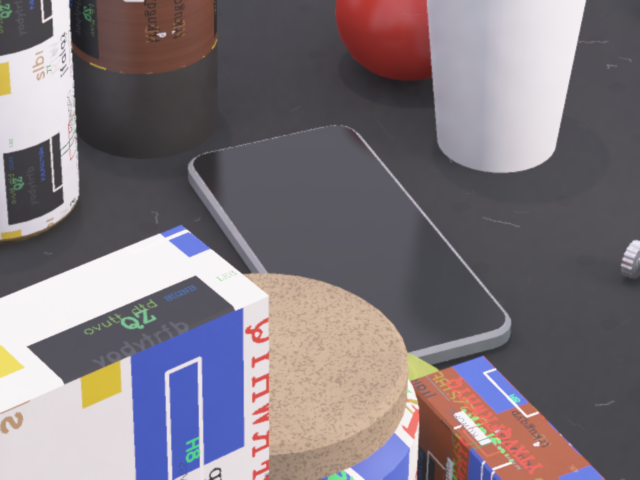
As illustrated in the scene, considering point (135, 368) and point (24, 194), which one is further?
point (24, 194)

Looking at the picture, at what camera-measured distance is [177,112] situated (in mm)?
955

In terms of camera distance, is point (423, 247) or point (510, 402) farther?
point (423, 247)

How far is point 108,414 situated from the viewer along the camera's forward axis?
553 mm

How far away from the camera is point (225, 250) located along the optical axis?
0.91 m

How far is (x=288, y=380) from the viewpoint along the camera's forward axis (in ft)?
2.16

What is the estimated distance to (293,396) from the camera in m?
0.65

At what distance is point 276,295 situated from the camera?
0.69m

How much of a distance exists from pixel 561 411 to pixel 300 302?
0.17 m

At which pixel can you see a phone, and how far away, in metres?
(349, 236), 0.906 metres

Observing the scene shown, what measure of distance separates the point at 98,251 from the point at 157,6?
0.324 ft

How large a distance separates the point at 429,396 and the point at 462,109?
26.0cm

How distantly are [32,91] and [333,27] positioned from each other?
21.2 cm

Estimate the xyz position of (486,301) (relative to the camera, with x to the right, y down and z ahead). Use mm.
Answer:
(61, 23, 872)

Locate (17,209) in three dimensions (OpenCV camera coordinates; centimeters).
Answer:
(-11.5, -1.2, 90.2)

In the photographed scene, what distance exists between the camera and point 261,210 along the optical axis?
919 millimetres

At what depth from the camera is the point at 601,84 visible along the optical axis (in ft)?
3.33

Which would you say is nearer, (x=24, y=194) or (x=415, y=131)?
(x=24, y=194)
